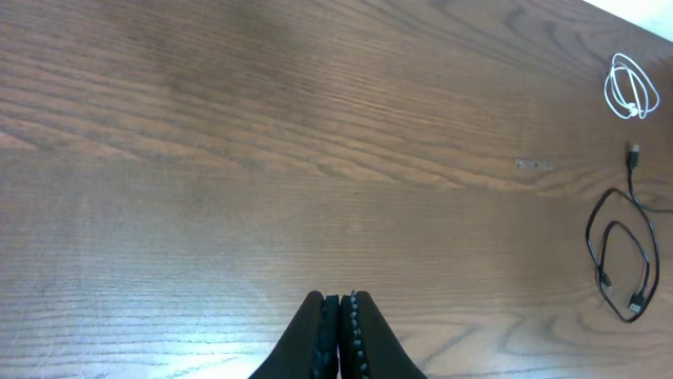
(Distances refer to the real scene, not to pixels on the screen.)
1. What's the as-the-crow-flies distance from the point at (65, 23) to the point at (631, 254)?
85.9 cm.
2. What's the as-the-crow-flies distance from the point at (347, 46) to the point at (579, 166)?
44.1 cm.
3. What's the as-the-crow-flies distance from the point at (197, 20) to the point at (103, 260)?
23.5 cm.
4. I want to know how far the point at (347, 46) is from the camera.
39.4 cm.
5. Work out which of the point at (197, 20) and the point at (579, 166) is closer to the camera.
The point at (197, 20).
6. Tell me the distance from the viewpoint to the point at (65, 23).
28.5 cm.
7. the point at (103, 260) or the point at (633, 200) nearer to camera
The point at (103, 260).
